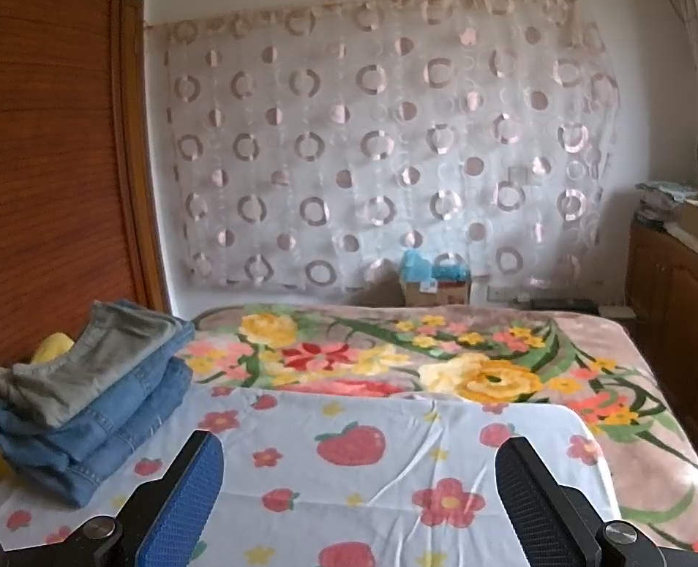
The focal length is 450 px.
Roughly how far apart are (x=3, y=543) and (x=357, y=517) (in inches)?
14.95

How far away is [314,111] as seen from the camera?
6.706ft

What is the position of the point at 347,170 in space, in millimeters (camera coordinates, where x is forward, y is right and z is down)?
(2113, -10, -539)

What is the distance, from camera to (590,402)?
946mm

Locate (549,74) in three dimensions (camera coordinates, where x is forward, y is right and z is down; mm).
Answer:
(1789, 918, -987)

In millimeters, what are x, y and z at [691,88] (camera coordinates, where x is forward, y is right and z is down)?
(1654, 1733, -1046)

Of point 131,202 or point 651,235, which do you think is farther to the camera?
point 651,235

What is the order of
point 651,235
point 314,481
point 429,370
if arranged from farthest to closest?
point 651,235 > point 429,370 > point 314,481

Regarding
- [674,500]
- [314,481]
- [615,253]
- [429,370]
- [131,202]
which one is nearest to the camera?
[314,481]

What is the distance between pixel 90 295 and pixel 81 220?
0.22m

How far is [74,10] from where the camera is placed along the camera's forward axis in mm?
940

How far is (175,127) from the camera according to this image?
7.080ft

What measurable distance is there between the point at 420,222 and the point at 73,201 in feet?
5.04

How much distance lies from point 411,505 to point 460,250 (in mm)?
1856

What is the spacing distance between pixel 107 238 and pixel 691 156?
102.02 inches

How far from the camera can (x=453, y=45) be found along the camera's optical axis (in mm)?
1843

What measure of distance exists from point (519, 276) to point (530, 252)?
13.5 centimetres

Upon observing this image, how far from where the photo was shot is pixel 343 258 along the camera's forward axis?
88.40 inches

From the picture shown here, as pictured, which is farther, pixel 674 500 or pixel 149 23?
pixel 149 23

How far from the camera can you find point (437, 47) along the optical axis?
185.8 centimetres

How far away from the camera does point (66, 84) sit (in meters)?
0.98

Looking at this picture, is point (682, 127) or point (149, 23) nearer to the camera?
point (682, 127)

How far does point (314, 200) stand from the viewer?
7.137ft
